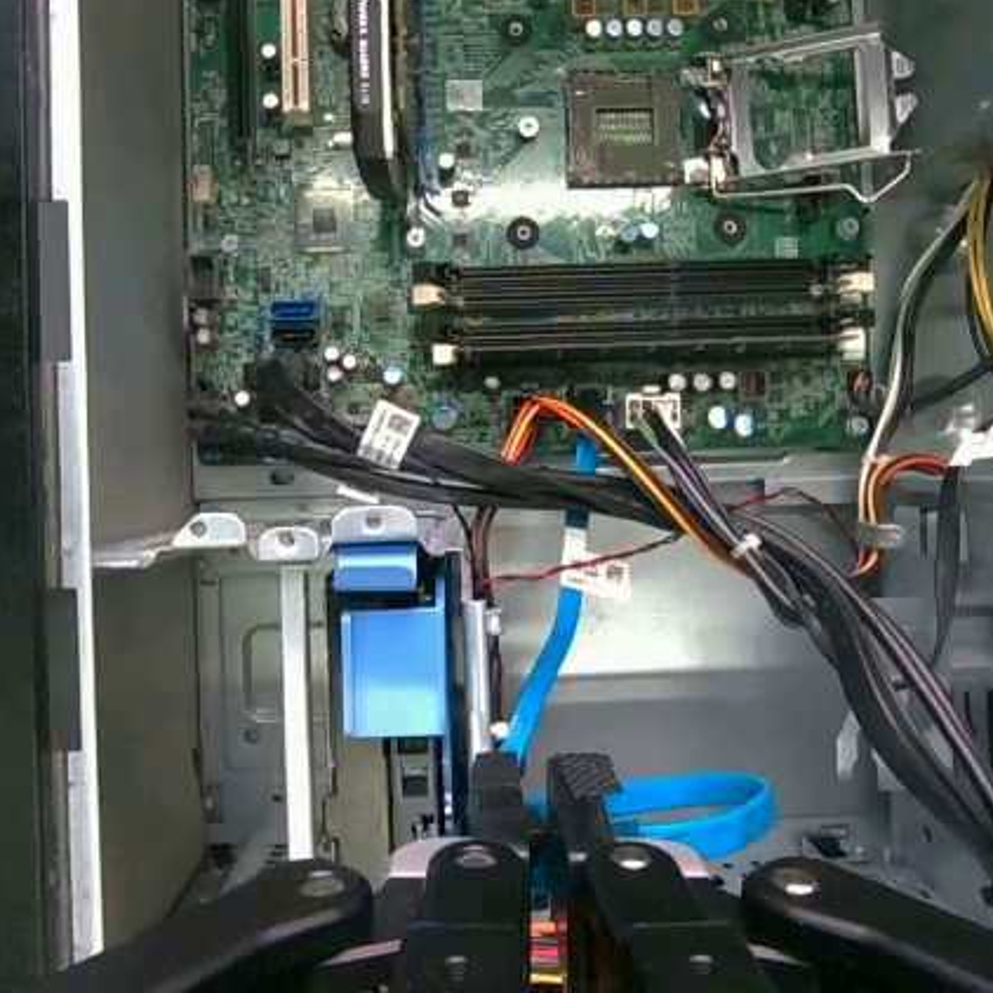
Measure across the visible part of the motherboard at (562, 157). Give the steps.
Real size: about 23.2 cm
Opposite edges: (189, 157), (843, 157)
Size in pixels = 843 - 189 = 654 px
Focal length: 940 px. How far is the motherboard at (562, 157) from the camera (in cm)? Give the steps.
Depth = focal length * real size / size in pixels = 940 * 23.2 / 654 = 33.3 cm
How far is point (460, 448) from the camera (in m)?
0.27
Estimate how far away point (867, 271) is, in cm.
32.6
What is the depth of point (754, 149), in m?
0.34
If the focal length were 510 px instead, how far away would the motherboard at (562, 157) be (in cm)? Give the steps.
Depth = focal length * real size / size in pixels = 510 * 23.2 / 654 = 18.1 cm
